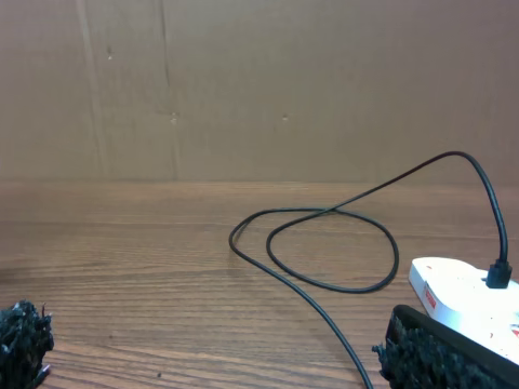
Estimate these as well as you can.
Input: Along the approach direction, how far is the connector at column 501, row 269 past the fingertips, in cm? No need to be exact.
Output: Roughly 17 cm ahead of the tips.
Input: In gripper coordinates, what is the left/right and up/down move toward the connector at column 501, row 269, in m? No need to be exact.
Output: Move the gripper 0.24 m right and 0.11 m down.
